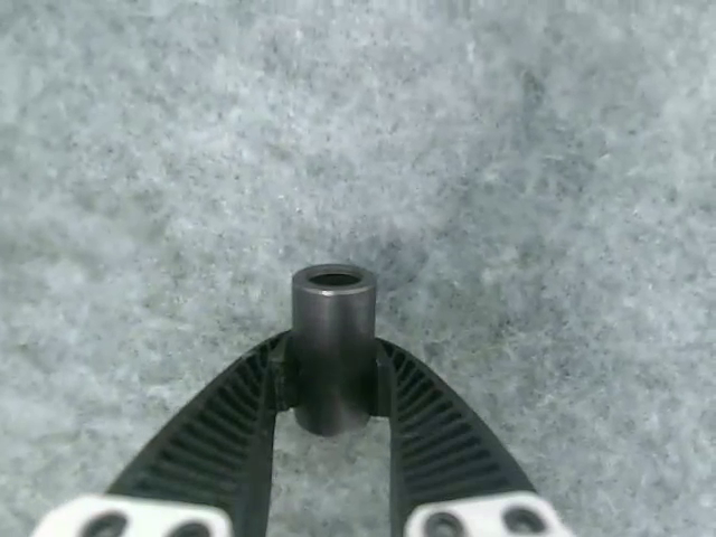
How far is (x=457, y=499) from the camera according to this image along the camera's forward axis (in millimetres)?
79

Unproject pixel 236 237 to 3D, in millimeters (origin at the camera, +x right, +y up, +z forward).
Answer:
(-35, 8, 134)

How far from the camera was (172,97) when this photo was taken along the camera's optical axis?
13.3cm

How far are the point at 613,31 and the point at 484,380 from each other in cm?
11.2

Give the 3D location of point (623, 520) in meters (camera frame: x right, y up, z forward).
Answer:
(0.075, -0.074, 0.148)

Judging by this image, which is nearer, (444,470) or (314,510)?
(444,470)

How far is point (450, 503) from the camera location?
0.254 ft

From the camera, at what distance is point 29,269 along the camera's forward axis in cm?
12.5

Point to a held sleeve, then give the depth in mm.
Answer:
[332,302], 108 mm

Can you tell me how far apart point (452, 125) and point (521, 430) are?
0.089 metres

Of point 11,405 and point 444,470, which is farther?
point 11,405

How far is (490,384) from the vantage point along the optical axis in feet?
0.469

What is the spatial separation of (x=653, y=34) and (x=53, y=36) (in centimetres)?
17.1

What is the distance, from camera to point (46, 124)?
0.127 meters

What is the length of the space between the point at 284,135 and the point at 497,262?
6.9 centimetres

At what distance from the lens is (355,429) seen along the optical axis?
11.8cm

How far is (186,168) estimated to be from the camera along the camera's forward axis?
133 millimetres
